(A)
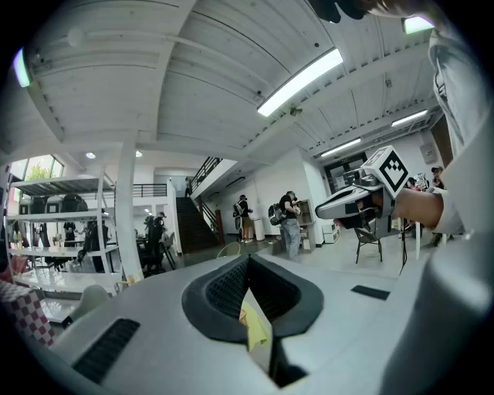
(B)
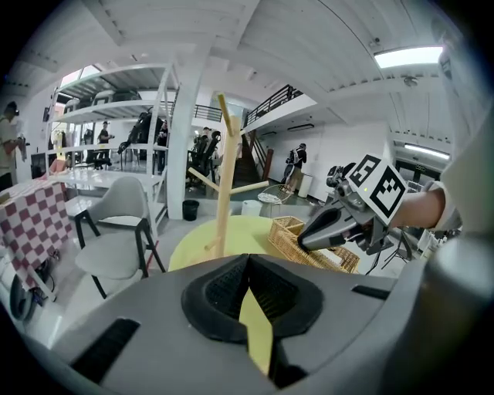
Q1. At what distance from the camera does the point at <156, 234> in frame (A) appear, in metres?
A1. Roughly 1.73 meters.

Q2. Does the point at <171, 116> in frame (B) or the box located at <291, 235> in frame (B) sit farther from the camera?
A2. the point at <171, 116> in frame (B)

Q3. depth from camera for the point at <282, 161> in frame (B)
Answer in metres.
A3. I'd say 4.97 meters.

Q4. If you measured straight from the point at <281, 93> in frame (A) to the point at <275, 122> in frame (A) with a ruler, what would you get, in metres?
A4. The distance is about 1.02 meters.

